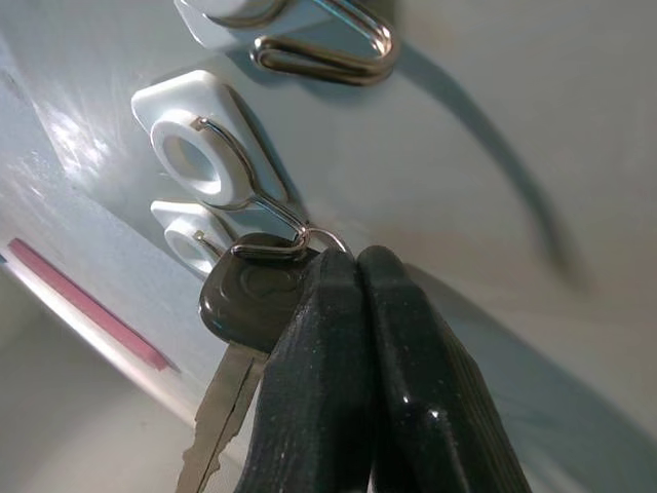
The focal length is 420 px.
> I need the actual distance from the spot at pixel x=584, y=381 to the hook seen at x=231, y=169, not the on-screen one. Use meters. Digits only.
0.104
> Could you estimate how far the hook seen at x=231, y=169 is from the camera (meters)? Digits only.
0.110
> Which sits further from the lens, the spot at pixel x=554, y=458 or the black-headed key seen at x=246, y=298?
spot at pixel x=554, y=458
> How far into the scene is the spot at pixel x=422, y=146, counting from the camera (meters)? Digits only.
0.080
> Is it the spot at pixel x=395, y=271 or the spot at pixel x=509, y=46 that's closer to the camera?
spot at pixel x=509, y=46
> Does the spot at pixel x=584, y=381 lie beyond 0.06 m of the camera?
yes
> Is the spot at pixel x=428, y=109 at less than 0.03 m from the camera?
no
> From where this photo was taken, how far away is the spot at pixel x=507, y=120 (meters)? Digits only.
0.069
